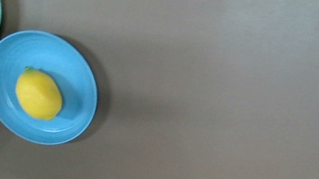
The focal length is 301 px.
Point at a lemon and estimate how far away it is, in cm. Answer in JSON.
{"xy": [39, 93], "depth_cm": 47.6}
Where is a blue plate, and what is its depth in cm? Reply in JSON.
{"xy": [71, 59], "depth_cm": 50.4}
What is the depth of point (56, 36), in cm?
48.0
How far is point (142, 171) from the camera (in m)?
0.574
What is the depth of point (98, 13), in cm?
49.0
